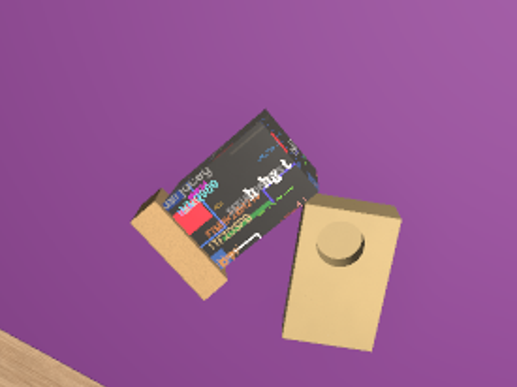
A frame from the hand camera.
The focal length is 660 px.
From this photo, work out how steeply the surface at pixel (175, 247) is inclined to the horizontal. 11°.
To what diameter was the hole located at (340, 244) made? 0.030 metres.
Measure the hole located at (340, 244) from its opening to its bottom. 0.015 metres.
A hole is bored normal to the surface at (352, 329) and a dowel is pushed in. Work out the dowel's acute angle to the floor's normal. 0°.
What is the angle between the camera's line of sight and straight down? 14°.
